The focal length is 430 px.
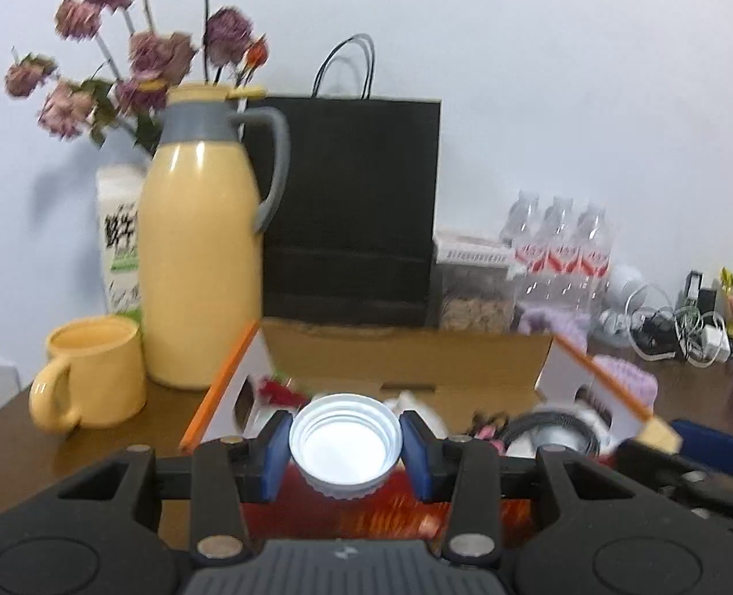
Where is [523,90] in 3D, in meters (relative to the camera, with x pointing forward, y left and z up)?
(0.591, -0.248, 0.326)

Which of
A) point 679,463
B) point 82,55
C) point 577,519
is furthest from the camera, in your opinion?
point 82,55

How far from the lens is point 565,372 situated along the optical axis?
1.333 ft

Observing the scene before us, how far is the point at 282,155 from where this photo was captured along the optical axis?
38.8 cm

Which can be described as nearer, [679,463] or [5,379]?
[679,463]

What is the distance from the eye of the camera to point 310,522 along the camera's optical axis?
22.2 centimetres

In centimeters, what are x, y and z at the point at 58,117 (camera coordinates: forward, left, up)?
(36.4, 34.4, 21.0)

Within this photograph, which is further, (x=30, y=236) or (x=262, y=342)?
(x=30, y=236)

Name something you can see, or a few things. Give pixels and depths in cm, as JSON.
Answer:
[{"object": "white plastic screw cap", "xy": [345, 444], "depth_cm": 13.6}, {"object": "black paper bag", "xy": [350, 207], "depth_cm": 53.0}, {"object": "brown table", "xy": [4, 449], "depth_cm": 25.8}, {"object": "open cardboard box", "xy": [408, 354], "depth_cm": 43.9}, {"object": "yellow thermos jug", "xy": [203, 252], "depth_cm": 38.6}, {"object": "yellow mug", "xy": [87, 371], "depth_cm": 30.7}]

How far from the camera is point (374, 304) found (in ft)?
1.822

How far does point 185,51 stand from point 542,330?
0.526 metres

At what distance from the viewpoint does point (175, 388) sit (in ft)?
1.348

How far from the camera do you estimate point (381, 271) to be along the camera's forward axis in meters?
0.545

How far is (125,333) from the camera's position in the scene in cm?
37.2

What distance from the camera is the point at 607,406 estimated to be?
0.325 m

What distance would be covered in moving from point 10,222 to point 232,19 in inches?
23.62

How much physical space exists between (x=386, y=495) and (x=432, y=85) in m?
0.572

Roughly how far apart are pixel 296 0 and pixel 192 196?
1.332 ft
